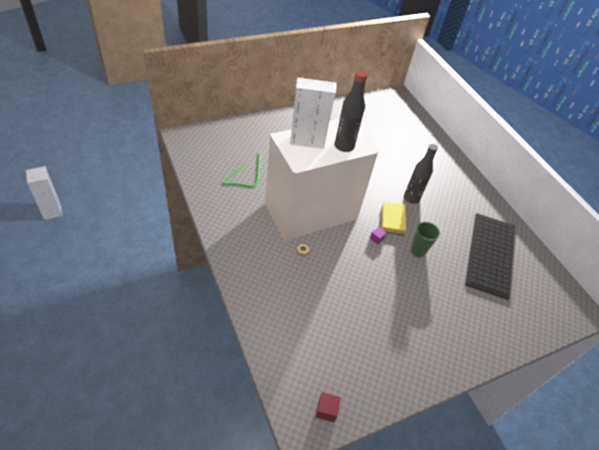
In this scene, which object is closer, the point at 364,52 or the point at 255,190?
the point at 255,190

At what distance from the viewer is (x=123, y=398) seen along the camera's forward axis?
2.04 meters

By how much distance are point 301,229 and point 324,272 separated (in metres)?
0.15

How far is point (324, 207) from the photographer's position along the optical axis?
1437 mm

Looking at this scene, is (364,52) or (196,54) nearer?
(196,54)

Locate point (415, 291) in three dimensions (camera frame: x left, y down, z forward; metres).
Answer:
(-0.339, 0.193, 1.421)

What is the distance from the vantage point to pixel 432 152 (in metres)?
1.48

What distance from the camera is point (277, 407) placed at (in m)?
1.17

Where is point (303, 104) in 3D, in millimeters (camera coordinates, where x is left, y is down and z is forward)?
(-11, -303, 1218)

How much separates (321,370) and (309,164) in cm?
53.2

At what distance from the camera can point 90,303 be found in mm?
2293

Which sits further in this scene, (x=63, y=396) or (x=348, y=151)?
(x=63, y=396)

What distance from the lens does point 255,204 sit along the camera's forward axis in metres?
1.56

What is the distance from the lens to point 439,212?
5.347 ft

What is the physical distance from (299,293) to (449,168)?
2.570ft

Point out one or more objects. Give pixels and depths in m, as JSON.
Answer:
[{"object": "bottle", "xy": [420, 176], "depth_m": 1.543}, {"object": "block", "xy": [328, 406], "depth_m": 1.135}, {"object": "box", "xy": [311, 113], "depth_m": 1.238}, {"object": "cup", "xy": [422, 243], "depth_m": 1.437}]

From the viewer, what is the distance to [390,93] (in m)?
2.03

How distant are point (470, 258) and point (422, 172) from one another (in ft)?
1.00
